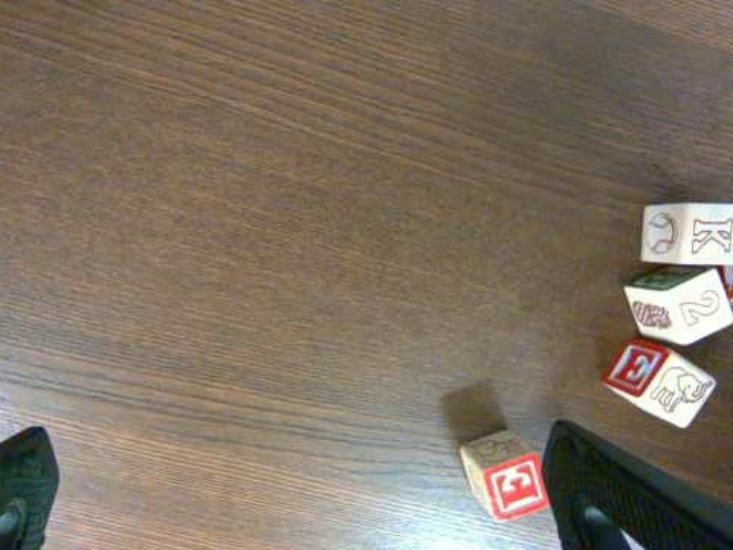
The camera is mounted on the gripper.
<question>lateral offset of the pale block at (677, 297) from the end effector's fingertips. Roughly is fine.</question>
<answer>From here, 19 cm right.</answer>
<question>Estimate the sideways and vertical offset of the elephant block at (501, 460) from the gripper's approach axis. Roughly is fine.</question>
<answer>The gripper should go 10 cm right and 12 cm down.</answer>
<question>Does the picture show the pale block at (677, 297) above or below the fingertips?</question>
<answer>In the picture, the pale block at (677, 297) is above the fingertips.</answer>
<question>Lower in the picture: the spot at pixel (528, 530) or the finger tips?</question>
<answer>The spot at pixel (528, 530) is lower in the picture.</answer>
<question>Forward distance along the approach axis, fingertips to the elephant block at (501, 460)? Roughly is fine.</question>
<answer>About 11 cm along the axis.</answer>
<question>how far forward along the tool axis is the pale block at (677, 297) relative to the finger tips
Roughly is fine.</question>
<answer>I'd say 14 cm.</answer>
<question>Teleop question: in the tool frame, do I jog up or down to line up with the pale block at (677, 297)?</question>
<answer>For pointing at the pale block at (677, 297), the required vertical shift in the gripper frame is down.</answer>
